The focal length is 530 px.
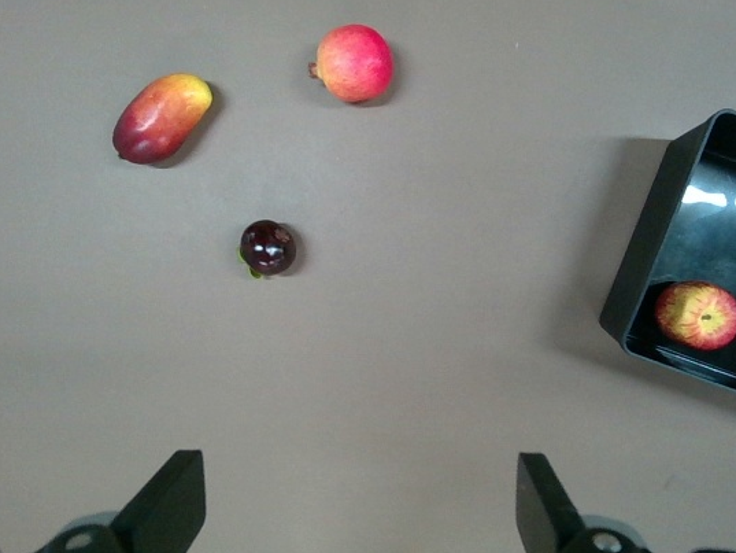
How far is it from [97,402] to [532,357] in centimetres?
52.7

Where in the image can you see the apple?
(698,316)

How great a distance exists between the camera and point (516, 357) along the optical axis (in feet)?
1.982

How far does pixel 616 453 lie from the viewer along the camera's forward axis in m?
0.601

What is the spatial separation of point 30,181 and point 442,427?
56.7 centimetres

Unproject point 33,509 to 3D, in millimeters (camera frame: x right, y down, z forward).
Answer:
(-421, 294, 684)

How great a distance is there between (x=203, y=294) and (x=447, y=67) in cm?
38.1

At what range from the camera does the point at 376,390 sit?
624 mm

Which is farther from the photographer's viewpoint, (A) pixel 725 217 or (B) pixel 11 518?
(B) pixel 11 518

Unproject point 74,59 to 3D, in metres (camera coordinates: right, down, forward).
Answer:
(-0.339, -0.251, 0.628)

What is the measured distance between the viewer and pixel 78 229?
64.5 centimetres

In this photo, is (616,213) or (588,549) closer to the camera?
(588,549)

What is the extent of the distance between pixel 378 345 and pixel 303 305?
0.099 meters

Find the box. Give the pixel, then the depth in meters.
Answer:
(664, 231), 0.485 meters

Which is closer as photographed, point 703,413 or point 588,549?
point 588,549

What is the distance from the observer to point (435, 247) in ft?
1.976

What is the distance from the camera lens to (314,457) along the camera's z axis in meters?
0.640

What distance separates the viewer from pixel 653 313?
0.582 metres

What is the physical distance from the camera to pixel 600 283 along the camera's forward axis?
0.587 m
